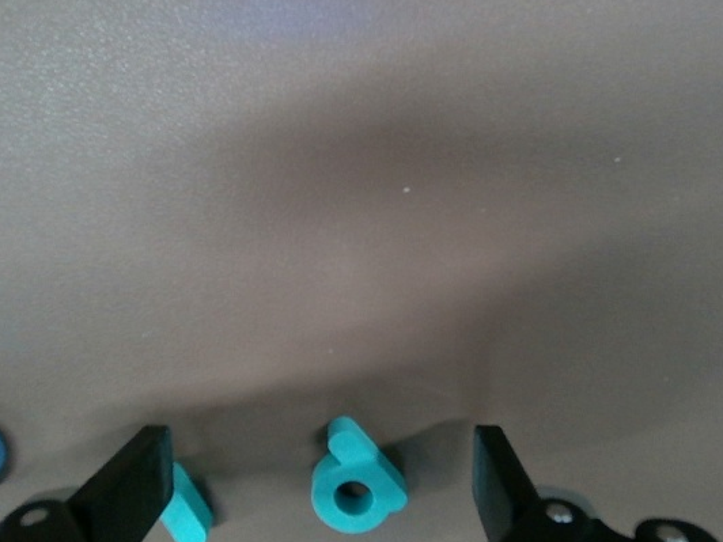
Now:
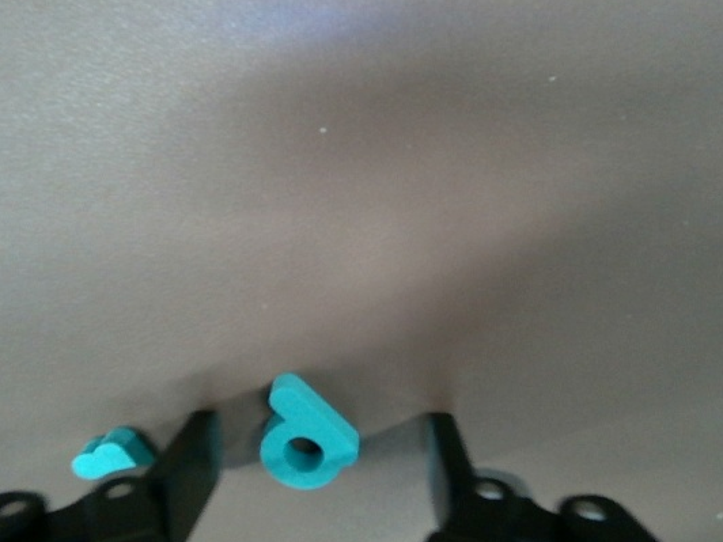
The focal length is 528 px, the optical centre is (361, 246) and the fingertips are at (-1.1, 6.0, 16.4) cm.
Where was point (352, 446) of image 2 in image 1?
[401, 491]
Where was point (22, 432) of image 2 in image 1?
[68, 458]
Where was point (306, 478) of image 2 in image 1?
[356, 522]
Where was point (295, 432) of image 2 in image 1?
[348, 476]
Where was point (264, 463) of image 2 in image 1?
[315, 508]
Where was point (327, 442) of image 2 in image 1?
[377, 486]
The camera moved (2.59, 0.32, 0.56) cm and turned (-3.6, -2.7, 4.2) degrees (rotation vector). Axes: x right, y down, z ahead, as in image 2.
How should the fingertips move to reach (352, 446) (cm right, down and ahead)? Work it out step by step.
In image 1: (401, 491)
Lens distortion: small
Without the rotation = (401, 491) rotated by (3.6, 2.7, -4.2) degrees = (441, 449)
Disparity in x = 441 - 352 = 89 px
Pixels from centre = 441 - 361 = 80 px
Depth = (focal length * move right - pixels from centre * move ahead) / disparity = (528 * 2.59 - 80 * 0.56) / 89 = (1367.52 - 44.8) / 89 = 1322.72 / 89 = 14.9 cm
Right of the camera = (x - centre x) * depth / focal length = (352 - 361) * 14.9 / 528 = -0.3 cm
Down from the camera = (y - centre y) * depth / focal length = (446 - 246) * 14.9 / 528 = 5.6 cm
From the fingertips = (right, down, depth) - fingertips = (-0.3, 5.6, 14.9) - (-1.1, 6.0, 16.4) = (0.8, -0.4, -1.5) cm
Is that point where the fingertips would close? yes
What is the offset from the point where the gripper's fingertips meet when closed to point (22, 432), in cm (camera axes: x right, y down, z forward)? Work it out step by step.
In image 1: (68, 458)
Lens distortion: small
Without the rotation = (68, 458) rotated by (3.6, 2.7, -4.2) degrees = (120, 435)
Disparity in x = 120 - 22 = 98 px
Pixels from centre = 120 - 361 = -241 px
Depth = (focal length * move right - pixels from centre * move ahead) / disparity = (528 * 2.59 - (-241) * 0.56) / 98 = (1367.52 - (-134.96)) / 98 = 1502.48 / 98 = 15.3 cm
Right of the camera ~ -10.0 cm
Down from the camera ~ 5.5 cm
From the fingertips = (right, down, depth) - fingertips = (-10.0, 5.5, 15.3) - (-1.1, 6.0, 16.4) = (-8.9, -0.5, -1.1) cm
Is that point where the fingertips would close? no
